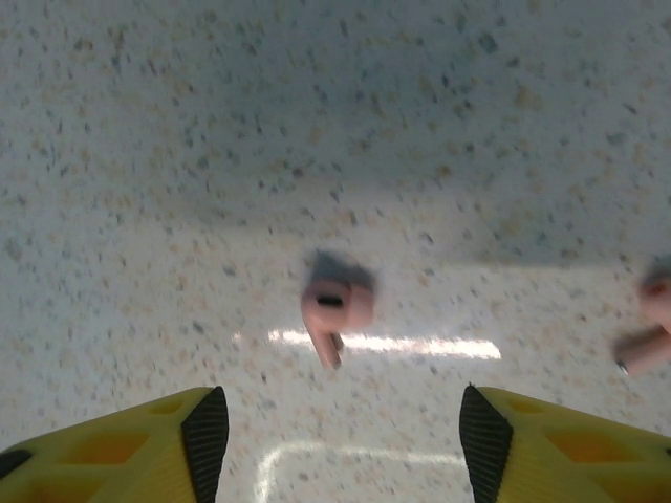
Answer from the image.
* **the salmon-pink earbud @ 336,307–pixel 150,20 distance:** 9.4 cm.
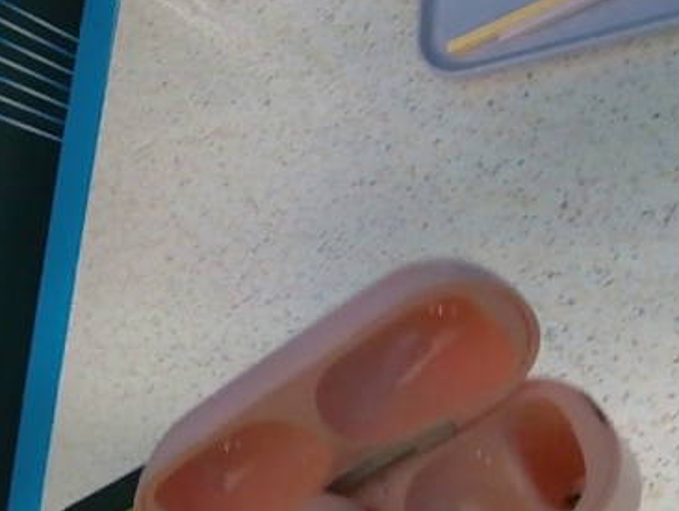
* **pixel 362,484–pixel 603,493 distance:** 3.1 cm.
